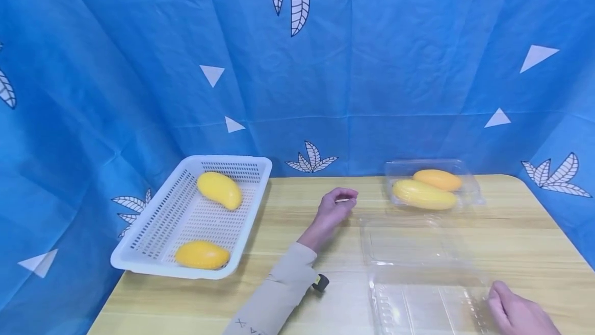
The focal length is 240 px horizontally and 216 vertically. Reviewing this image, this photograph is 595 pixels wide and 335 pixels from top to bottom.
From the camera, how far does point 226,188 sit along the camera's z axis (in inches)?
26.59

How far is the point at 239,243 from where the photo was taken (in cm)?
48.6

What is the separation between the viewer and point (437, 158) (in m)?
0.627

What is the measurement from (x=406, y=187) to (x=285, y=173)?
338 mm

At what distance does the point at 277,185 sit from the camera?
72.7 cm

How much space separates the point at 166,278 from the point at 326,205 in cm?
39.9

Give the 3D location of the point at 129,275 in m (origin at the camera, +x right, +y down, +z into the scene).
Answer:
(-0.389, 0.277, 0.571)

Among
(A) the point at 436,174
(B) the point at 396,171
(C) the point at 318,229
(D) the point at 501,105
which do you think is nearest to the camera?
(C) the point at 318,229

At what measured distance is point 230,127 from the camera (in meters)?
0.629

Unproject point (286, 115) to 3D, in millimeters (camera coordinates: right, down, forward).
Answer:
(-28, -140, 590)

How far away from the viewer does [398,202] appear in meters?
0.576

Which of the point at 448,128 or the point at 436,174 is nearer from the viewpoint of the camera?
the point at 448,128

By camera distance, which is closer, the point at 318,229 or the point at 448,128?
the point at 318,229

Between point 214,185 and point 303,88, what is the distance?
1.256 feet

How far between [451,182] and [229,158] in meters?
0.602

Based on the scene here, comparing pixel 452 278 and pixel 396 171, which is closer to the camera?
pixel 452 278

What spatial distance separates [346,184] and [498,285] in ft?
1.341

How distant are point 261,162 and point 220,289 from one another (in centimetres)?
34.6

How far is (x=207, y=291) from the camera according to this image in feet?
1.678

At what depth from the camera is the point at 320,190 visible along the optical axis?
71.2cm

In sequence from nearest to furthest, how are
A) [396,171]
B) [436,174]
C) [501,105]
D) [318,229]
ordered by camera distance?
[318,229]
[501,105]
[436,174]
[396,171]

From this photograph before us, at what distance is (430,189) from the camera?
0.585 m

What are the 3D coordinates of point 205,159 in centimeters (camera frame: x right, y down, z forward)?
(-26.5, -2.6, 70.7)
